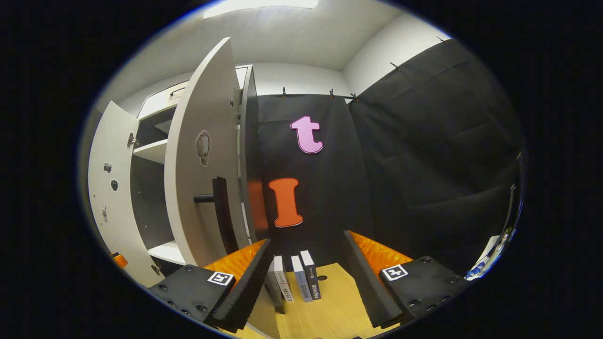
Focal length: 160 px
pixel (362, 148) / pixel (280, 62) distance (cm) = 176.9
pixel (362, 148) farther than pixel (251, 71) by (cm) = 50.4
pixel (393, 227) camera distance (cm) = 71.1
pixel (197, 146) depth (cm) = 14.5
